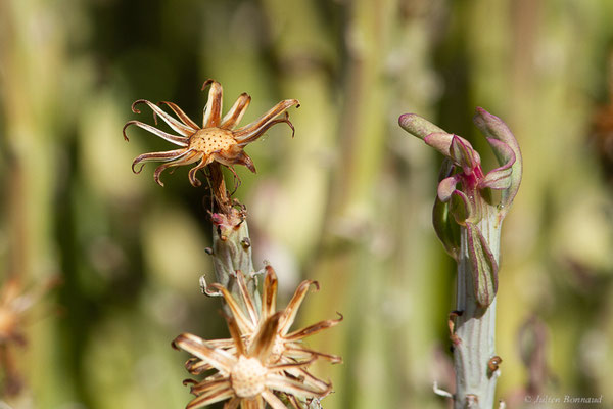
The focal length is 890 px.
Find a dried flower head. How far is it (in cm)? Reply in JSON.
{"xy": [206, 135], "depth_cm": 9.6}
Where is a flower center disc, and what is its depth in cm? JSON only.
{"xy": [211, 140], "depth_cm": 9.6}
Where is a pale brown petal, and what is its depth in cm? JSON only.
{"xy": [294, 387], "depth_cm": 8.7}
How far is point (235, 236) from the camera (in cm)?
9.8
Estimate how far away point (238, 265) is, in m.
0.098
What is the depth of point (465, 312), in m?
0.096
